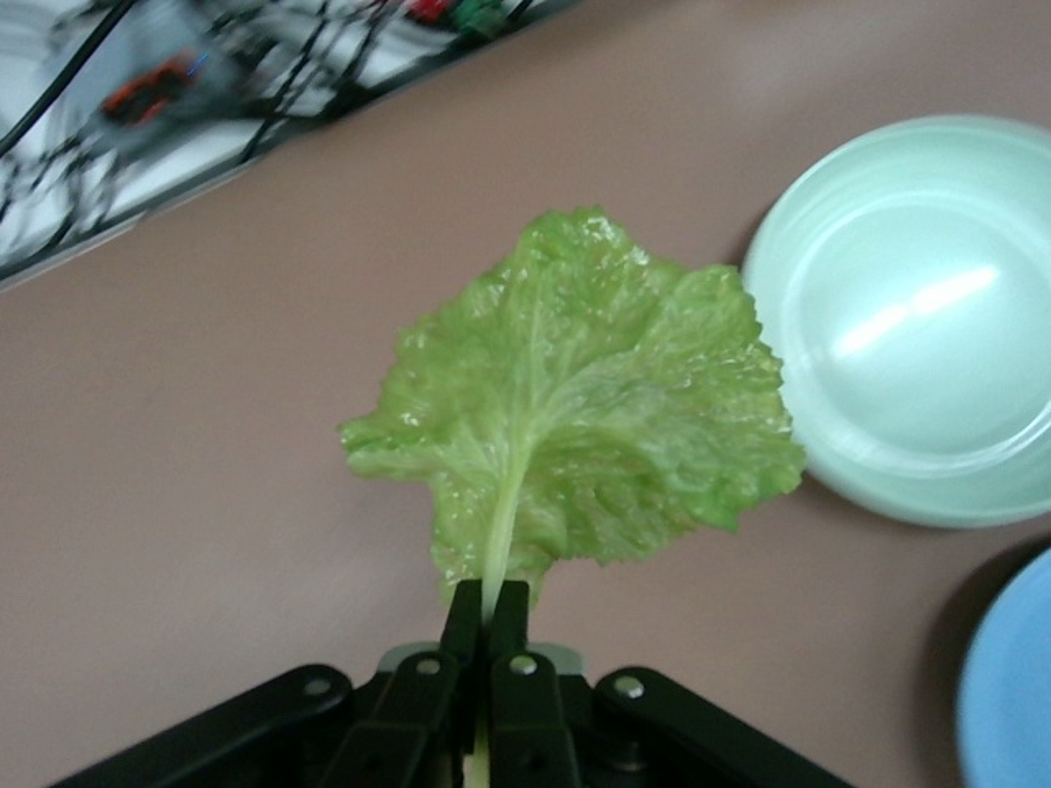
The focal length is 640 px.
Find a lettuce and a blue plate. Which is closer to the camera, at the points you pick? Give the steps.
Lettuce: pixel (585, 409), depth ≈ 16.2 cm
Blue plate: pixel (1005, 685), depth ≈ 29.3 cm
Depths: 16.2 < 29.3
Answer: lettuce
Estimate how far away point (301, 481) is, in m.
0.36
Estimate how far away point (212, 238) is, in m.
0.38
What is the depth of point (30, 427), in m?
0.38
